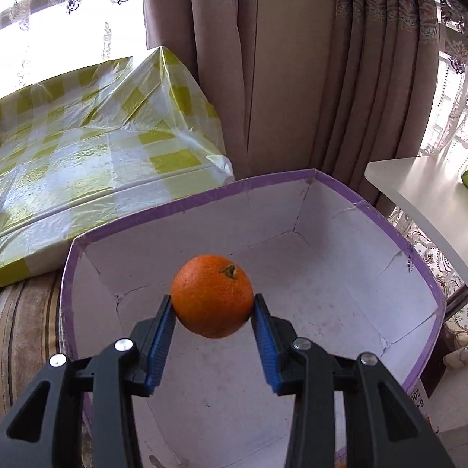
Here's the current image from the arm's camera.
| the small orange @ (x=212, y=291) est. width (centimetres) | 4.1 |
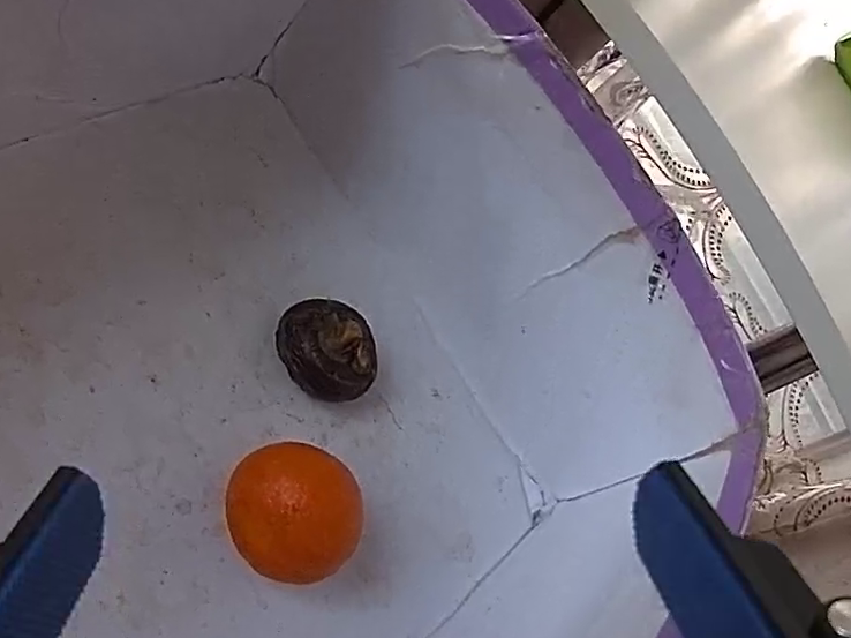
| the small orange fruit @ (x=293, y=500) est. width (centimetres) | 4.2 |
